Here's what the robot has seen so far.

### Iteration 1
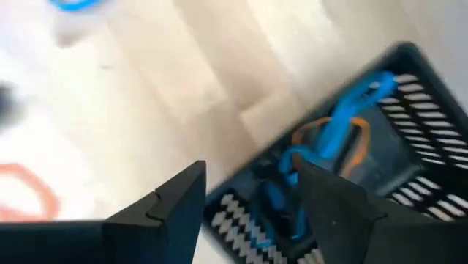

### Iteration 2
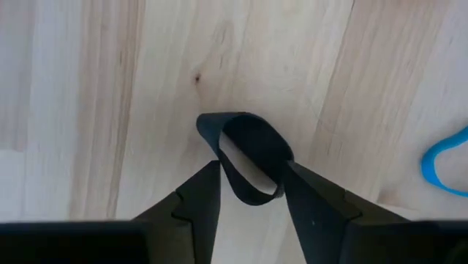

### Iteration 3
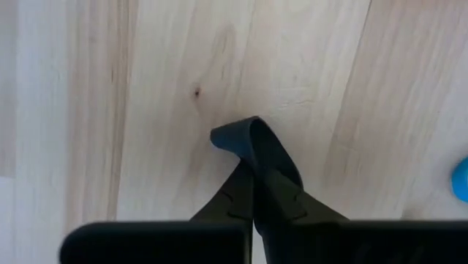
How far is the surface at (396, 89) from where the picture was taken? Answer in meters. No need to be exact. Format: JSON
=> {"answer_m": 0.10}
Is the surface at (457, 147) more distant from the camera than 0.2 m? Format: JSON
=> {"answer": false}
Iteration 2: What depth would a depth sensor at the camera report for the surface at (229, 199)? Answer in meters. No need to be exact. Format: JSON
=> {"answer_m": 0.13}
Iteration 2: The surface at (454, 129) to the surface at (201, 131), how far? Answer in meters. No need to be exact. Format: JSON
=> {"answer_m": 0.13}
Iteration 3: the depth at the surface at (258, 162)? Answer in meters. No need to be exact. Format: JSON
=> {"answer_m": 0.10}
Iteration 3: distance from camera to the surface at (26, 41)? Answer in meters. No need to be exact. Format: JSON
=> {"answer_m": 0.10}
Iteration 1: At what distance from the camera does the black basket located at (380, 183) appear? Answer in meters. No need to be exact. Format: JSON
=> {"answer_m": 0.18}
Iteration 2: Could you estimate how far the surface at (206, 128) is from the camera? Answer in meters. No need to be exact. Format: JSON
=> {"answer_m": 0.11}
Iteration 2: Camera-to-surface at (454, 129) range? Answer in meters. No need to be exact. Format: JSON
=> {"answer_m": 0.13}
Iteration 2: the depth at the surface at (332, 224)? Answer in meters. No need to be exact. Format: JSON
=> {"answer_m": 0.07}
